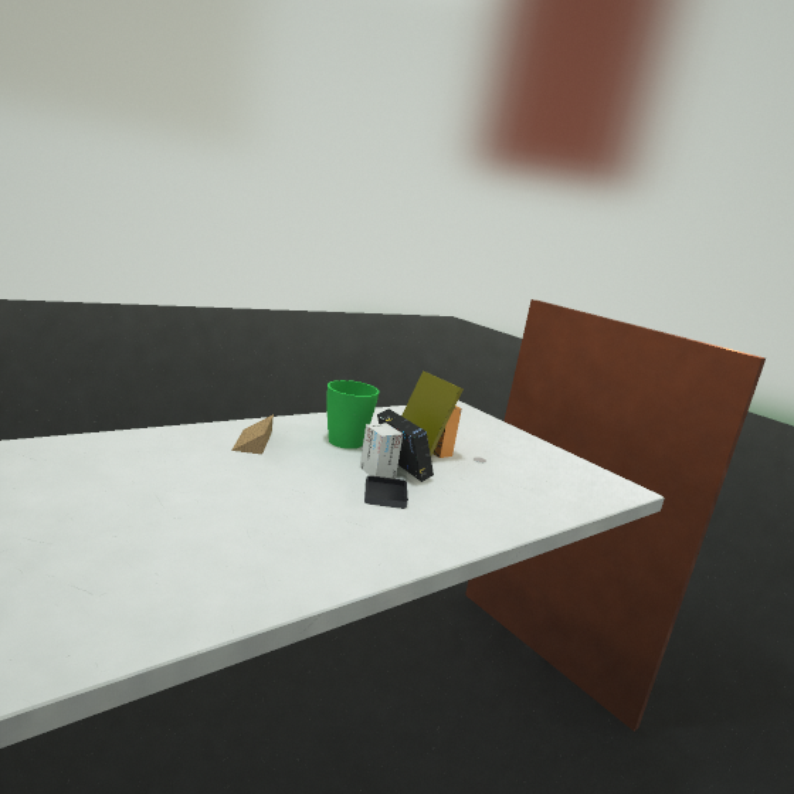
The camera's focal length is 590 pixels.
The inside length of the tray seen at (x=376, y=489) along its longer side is 6.8 cm.
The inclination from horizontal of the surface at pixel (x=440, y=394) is 69 deg.
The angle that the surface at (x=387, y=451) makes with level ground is 90 deg.
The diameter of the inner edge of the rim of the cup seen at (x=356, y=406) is 8.4 cm.
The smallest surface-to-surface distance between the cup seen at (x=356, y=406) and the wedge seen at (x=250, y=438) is 9.3 cm.
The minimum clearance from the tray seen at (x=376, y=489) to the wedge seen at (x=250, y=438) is 17.8 cm.
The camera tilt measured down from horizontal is 16 deg.
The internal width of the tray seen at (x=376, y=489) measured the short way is 5.6 cm.
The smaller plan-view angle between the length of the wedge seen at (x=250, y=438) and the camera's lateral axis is 87 deg.
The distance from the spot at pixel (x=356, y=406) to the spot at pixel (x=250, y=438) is 18.2 cm.
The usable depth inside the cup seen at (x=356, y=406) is 10.0 cm.
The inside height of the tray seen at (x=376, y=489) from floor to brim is 0.8 cm.
